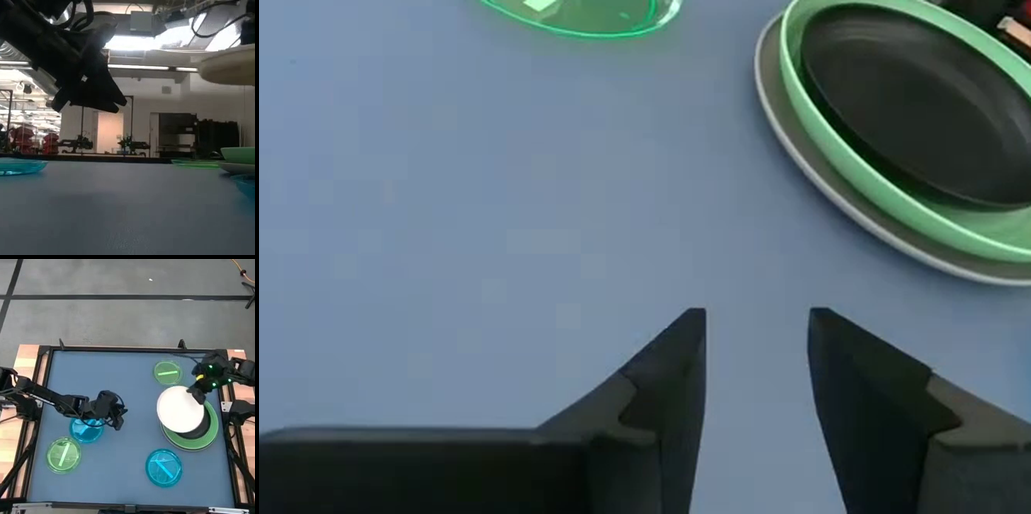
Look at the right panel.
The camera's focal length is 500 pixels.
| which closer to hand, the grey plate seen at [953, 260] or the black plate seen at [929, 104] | The grey plate. |
